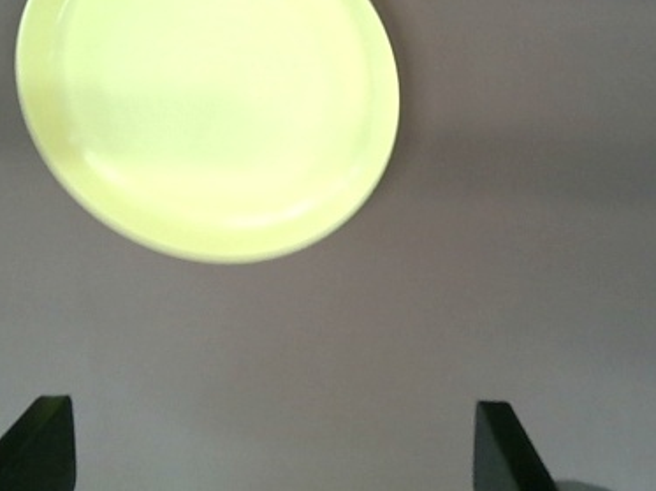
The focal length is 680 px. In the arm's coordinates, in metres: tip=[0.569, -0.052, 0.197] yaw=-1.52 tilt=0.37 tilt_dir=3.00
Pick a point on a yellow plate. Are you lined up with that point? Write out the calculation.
Yellow plate: pixel (210, 92)
Where the gripper would land: (328, 109)
Offset right in the picture ≈ -0.059 m
Offset up in the picture ≈ 0.007 m
Picture right, in the arm's axes = (cos(yaw), sin(yaw)) = (cos(-1.52), sin(-1.52)) = (0.051, -0.999)
Picture up, in the arm's axes = (-sin(yaw), cos(yaw)) = (0.999, 0.051)
Move = offset right × picture right + offset up × picture up = -0.059 × (0.051, -0.999) + 0.007 × (0.999, 0.051) = (0.004, 0.059) m
Goal = tip + move = (0.569, -0.052) + (0.004, 0.059) = (0.573, 0.007) m
Distance to move = √(0.004² + 0.059²) = 0.059 m
Lined up (within 0.02 m)? 0.059 ≥ 0.02, so no
